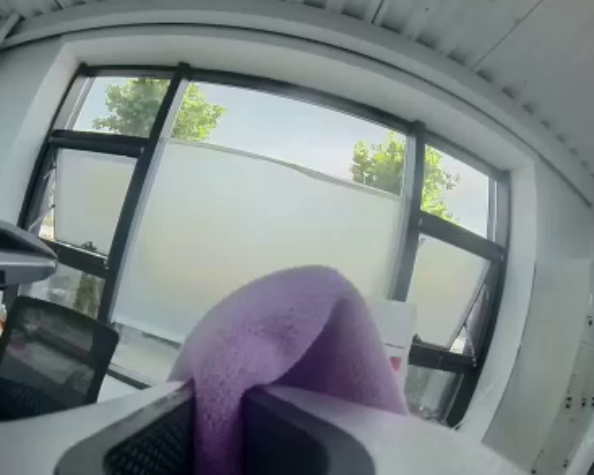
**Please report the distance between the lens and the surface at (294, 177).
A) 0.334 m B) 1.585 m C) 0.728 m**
B) 1.585 m

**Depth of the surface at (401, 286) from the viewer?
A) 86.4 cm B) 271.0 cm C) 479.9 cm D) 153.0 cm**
D) 153.0 cm

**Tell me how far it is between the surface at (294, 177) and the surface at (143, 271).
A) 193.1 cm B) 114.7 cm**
B) 114.7 cm

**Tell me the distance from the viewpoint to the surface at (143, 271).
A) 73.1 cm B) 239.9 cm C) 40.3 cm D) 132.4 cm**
D) 132.4 cm

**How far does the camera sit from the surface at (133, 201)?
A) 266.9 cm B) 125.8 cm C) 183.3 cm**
B) 125.8 cm

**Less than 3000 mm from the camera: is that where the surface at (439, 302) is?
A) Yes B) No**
A) Yes

